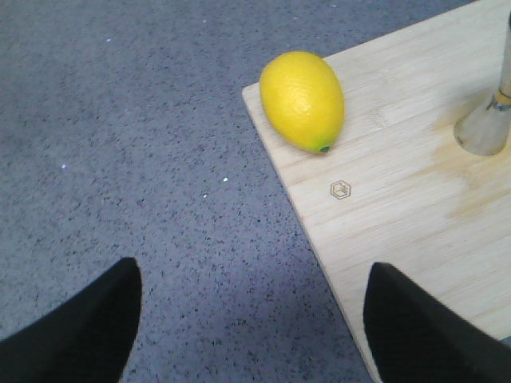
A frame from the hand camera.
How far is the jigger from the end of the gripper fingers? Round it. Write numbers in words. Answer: twenty-seven centimetres
